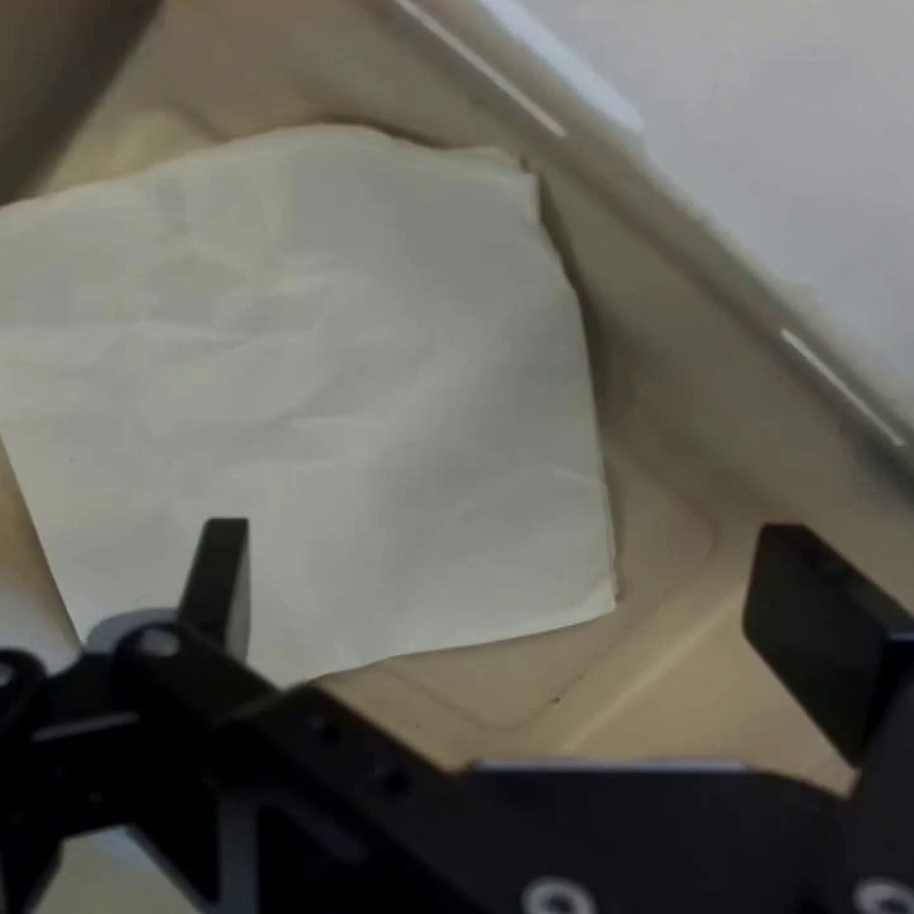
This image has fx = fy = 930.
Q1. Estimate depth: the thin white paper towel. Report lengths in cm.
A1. 18.9

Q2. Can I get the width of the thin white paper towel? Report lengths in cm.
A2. 12.3

